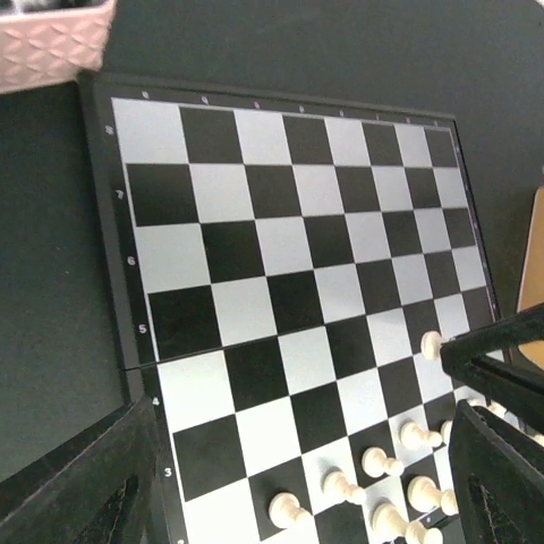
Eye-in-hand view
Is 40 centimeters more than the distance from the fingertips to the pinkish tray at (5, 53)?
yes

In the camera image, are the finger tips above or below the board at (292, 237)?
below

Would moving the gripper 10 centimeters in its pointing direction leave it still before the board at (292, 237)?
yes

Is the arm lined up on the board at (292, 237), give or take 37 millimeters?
yes

